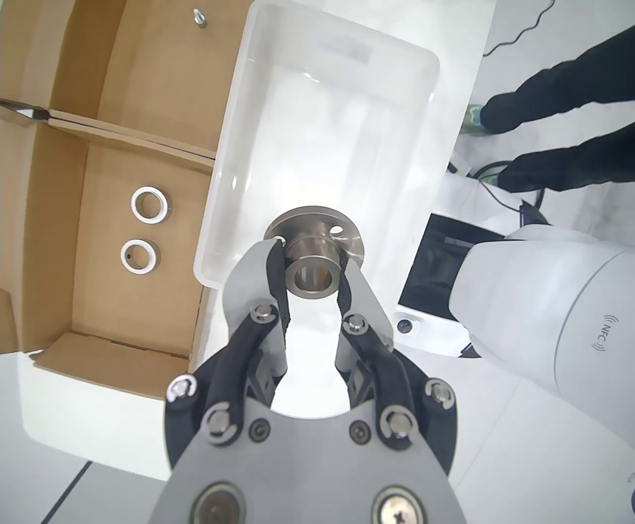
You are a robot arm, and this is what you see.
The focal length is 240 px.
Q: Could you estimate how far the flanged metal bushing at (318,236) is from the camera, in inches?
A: About 4.7 in.
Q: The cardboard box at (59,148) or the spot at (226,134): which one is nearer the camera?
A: The spot at (226,134).
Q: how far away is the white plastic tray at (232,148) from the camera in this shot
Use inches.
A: About 10.0 in.
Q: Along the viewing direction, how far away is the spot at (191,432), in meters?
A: About 0.062 m.
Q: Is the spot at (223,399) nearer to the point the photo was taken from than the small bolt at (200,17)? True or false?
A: True.
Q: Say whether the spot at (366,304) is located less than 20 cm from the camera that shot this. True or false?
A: True.
